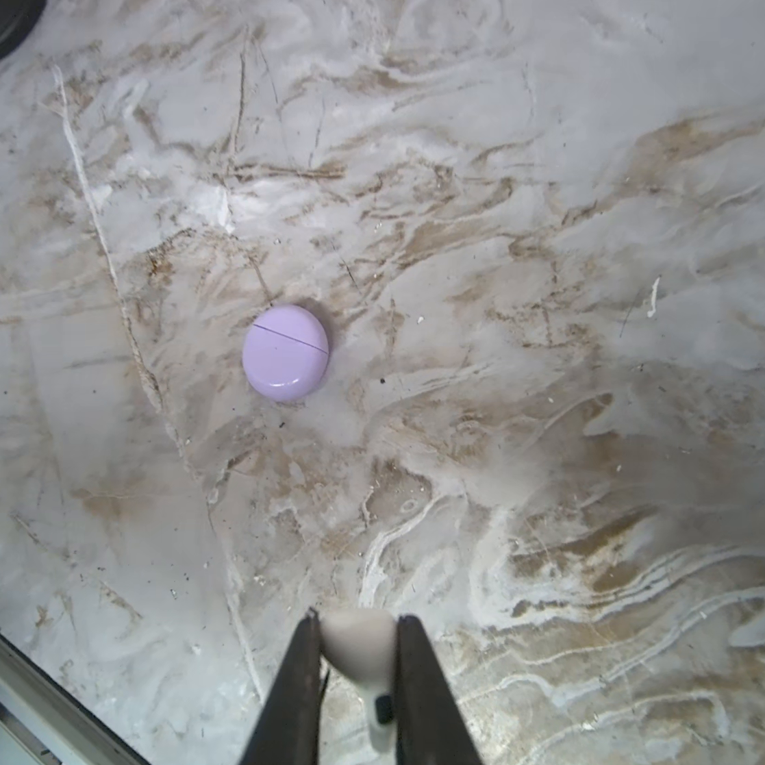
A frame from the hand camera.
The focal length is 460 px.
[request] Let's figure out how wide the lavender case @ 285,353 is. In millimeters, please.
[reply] Around 49 millimeters, I'd say.
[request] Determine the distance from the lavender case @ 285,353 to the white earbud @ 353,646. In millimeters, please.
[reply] ~177 millimeters
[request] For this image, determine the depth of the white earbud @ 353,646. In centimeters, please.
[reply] It's roughly 8.4 centimeters from the lens.
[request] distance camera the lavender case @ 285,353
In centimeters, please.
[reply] It's 24.7 centimeters away.
